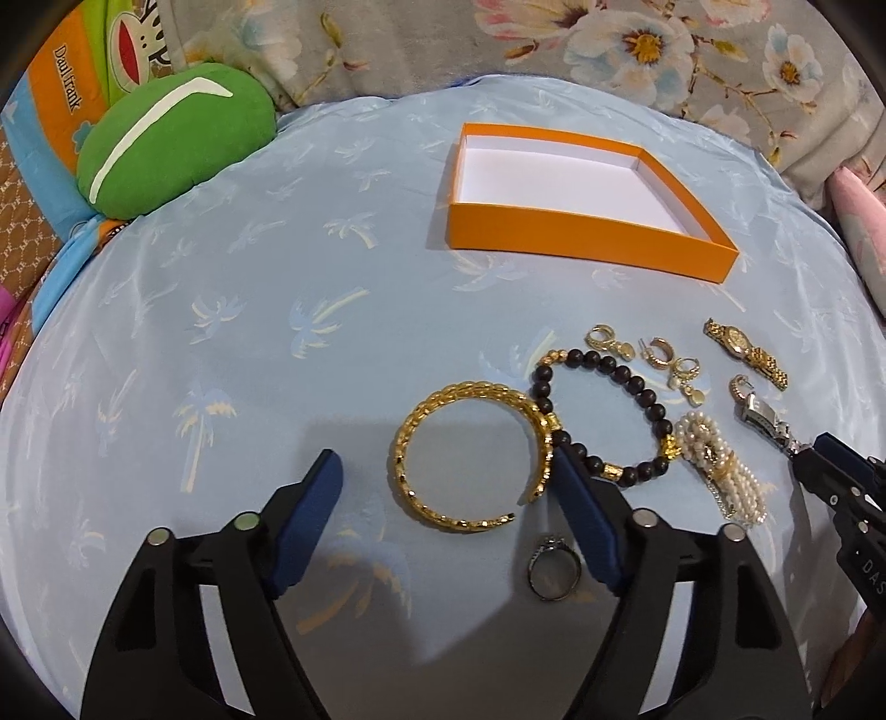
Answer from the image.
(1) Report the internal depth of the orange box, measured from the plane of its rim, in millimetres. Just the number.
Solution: 30
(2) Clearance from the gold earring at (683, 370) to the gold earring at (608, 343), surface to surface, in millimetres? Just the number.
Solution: 21
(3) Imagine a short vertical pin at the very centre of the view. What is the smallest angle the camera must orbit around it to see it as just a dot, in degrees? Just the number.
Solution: 37
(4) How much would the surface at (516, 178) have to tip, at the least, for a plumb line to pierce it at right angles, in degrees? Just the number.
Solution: 2
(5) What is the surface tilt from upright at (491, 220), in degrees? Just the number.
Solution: 0
